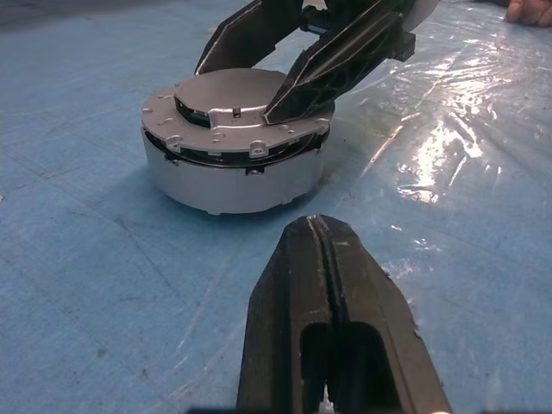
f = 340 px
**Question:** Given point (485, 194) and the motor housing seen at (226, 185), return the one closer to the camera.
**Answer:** the motor housing seen at (226, 185)

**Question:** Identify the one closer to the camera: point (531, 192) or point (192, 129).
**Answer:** point (192, 129)

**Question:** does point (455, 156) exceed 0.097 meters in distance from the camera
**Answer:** yes

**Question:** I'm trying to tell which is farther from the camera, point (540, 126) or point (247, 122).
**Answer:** point (540, 126)

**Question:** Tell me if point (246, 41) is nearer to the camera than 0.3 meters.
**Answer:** yes

